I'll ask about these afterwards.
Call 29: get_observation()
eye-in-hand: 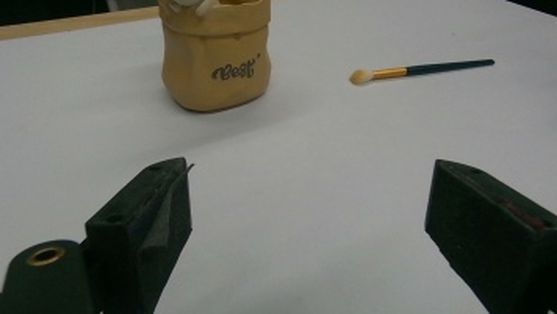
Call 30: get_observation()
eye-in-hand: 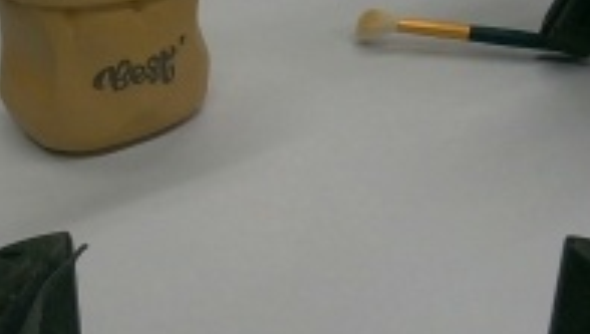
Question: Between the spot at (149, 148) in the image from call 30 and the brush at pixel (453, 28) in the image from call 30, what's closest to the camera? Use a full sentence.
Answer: Between the brush at pixel (453, 28) in the image from call 30 and the spot at (149, 148) in the image from call 30, the nearer to the camera turns out to be the spot at (149, 148) in the image from call 30.

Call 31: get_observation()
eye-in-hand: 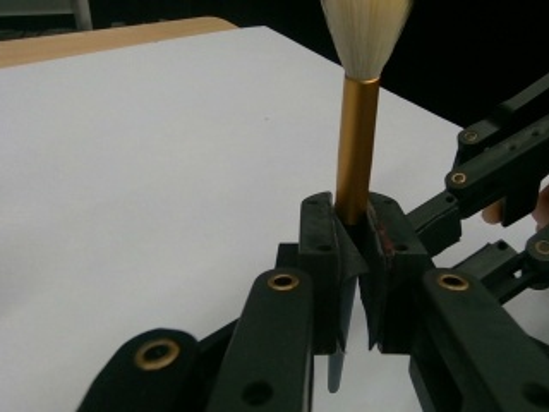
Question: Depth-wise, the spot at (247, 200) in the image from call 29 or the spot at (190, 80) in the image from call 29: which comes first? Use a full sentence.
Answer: For the spot at (247, 200) in the image from call 29 versus the spot at (190, 80) in the image from call 29, closer to the camera is the spot at (247, 200) in the image from call 29.

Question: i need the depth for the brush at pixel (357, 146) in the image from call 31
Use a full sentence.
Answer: The brush at pixel (357, 146) in the image from call 31 appears at a camera distance of 88 mm.

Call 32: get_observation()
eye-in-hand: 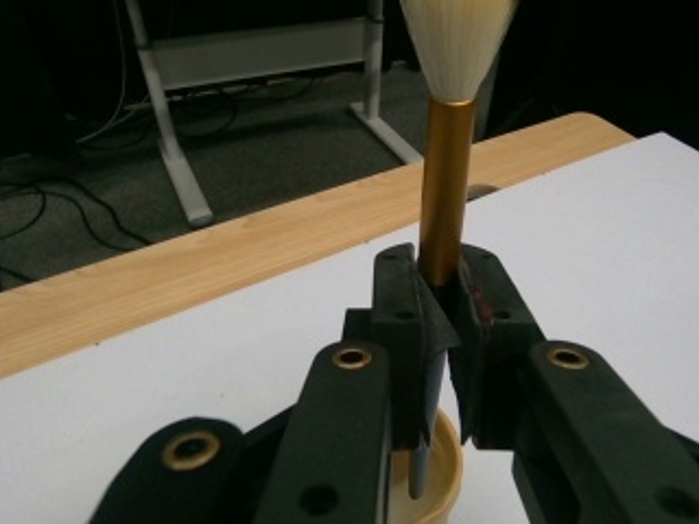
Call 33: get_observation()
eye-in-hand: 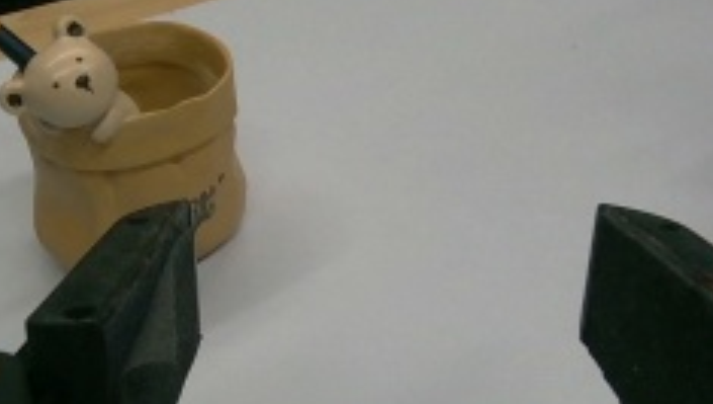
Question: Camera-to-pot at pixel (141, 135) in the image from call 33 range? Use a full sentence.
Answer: The distance between the lens and the pot at pixel (141, 135) in the image from call 33 is 216 mm.

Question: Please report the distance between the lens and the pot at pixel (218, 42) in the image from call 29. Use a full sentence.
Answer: The pot at pixel (218, 42) in the image from call 29 sits 227 mm from the camera.

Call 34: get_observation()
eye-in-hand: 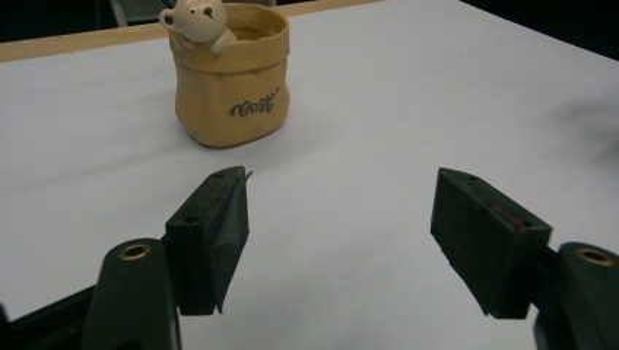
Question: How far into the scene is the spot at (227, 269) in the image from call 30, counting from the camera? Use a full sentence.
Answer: Looking through the camera, the spot at (227, 269) in the image from call 30 is about 213 mm away.

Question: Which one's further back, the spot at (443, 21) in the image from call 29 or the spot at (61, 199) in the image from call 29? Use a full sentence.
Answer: Given the spot at (443, 21) in the image from call 29 and the spot at (61, 199) in the image from call 29, the farther one from the lens is the spot at (443, 21) in the image from call 29.

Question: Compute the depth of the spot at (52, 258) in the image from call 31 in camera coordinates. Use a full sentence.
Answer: The depth at the spot at (52, 258) in the image from call 31 is 225 mm.

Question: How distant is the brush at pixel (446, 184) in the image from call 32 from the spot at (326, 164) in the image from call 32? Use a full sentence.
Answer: As the crow flies, the spot at (326, 164) in the image from call 32 to the brush at pixel (446, 184) in the image from call 32 is 1582 mm.

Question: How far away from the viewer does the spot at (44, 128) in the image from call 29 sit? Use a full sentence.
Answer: The camera is separated from the spot at (44, 128) in the image from call 29 by 237 mm.

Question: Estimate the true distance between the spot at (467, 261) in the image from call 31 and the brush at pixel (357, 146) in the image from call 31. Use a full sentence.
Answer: The Euclidean distance from the spot at (467, 261) in the image from call 31 to the brush at pixel (357, 146) in the image from call 31 measures 63 mm.

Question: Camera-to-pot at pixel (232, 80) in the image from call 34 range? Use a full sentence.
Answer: The depth of the pot at pixel (232, 80) in the image from call 34 is 199 mm.

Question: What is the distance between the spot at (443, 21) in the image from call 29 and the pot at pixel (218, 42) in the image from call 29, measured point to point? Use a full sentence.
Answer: As the crow flies, the spot at (443, 21) in the image from call 29 to the pot at pixel (218, 42) in the image from call 29 is 347 mm.

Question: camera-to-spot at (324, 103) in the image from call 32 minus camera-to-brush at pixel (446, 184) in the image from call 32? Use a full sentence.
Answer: Along the optical axis, the spot at (324, 103) in the image from call 32 is offset behind the brush at pixel (446, 184) in the image from call 32 by 1849 mm.

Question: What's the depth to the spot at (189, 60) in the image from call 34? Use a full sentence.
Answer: The spot at (189, 60) in the image from call 34 sits 190 mm from the camera.

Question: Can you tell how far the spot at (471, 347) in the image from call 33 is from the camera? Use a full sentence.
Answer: The spot at (471, 347) in the image from call 33 sits 252 mm from the camera.

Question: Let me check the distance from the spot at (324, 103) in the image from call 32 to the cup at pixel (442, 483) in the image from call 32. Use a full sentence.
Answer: The spot at (324, 103) in the image from call 32 and the cup at pixel (442, 483) in the image from call 32 are 1901 mm apart.

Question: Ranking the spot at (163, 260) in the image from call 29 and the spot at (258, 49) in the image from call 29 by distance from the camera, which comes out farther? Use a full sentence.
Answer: From the camera's viewpoint, the farther of the spot at (163, 260) in the image from call 29 and the spot at (258, 49) in the image from call 29 is the spot at (258, 49) in the image from call 29.

